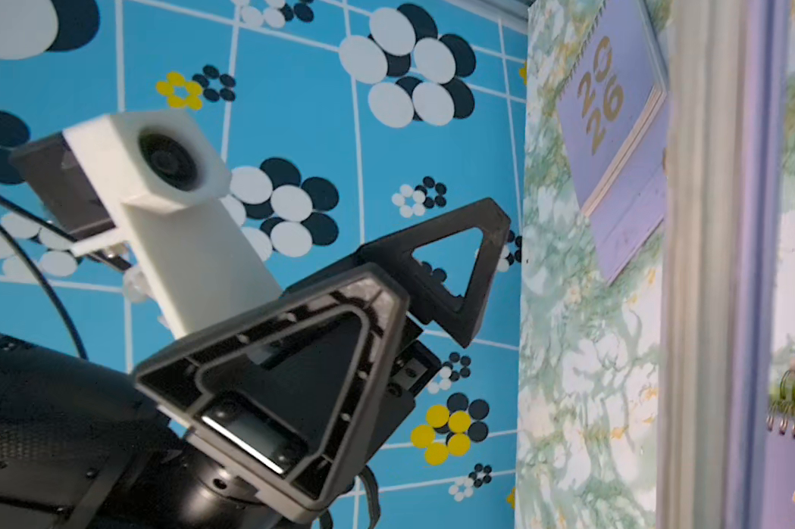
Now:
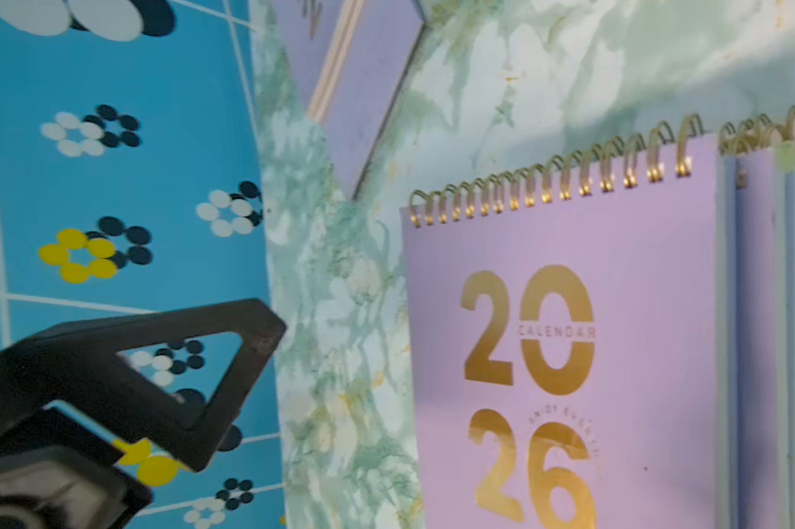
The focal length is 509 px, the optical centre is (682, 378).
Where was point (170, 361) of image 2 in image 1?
[450, 371]
